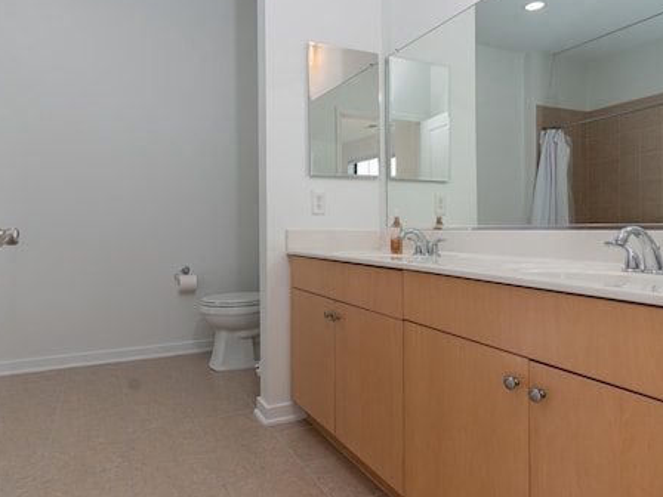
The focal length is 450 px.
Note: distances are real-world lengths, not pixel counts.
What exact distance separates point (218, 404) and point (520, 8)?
7.21ft

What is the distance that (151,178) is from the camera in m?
3.11

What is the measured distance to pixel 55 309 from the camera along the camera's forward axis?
9.49 ft

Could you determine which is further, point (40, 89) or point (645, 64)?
point (40, 89)

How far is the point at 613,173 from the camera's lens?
1.35 metres

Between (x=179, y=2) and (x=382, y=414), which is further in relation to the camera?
(x=179, y=2)

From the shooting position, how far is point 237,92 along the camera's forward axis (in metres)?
3.32

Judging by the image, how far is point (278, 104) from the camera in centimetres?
209

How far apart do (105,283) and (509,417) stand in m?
2.77

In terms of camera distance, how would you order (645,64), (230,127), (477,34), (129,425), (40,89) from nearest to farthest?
(645,64)
(477,34)
(129,425)
(40,89)
(230,127)

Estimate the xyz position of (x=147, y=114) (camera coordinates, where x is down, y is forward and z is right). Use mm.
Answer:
(-929, 3071, -1274)

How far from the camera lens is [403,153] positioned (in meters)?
2.21

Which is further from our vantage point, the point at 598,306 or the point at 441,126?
the point at 441,126

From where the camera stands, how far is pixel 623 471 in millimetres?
785

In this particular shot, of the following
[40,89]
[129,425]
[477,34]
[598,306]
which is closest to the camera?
[598,306]

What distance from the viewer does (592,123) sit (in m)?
1.40

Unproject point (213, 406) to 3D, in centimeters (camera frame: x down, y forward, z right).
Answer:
(79, 232, -59)

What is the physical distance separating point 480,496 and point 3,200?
9.83ft

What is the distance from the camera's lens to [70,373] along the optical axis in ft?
9.24

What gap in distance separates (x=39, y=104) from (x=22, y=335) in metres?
1.44

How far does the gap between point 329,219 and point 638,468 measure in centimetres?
162

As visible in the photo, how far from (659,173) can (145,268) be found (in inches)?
114

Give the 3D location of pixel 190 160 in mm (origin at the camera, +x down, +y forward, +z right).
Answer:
(-637, 3213, -1016)
